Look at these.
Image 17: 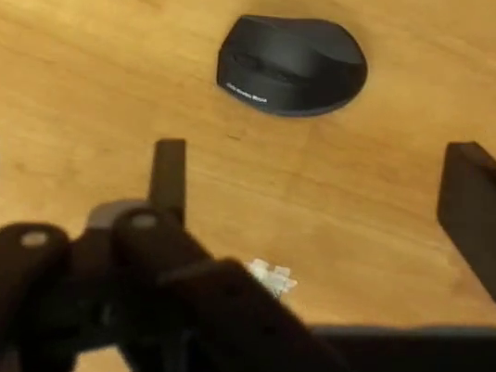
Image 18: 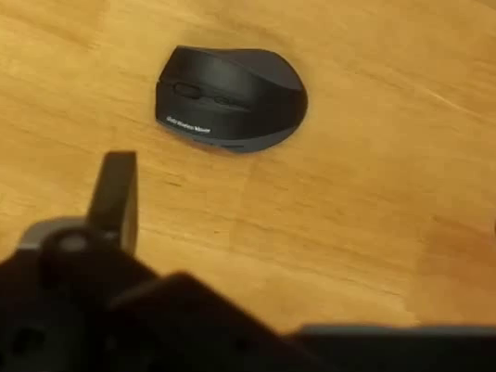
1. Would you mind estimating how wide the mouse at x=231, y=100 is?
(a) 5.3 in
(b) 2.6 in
b
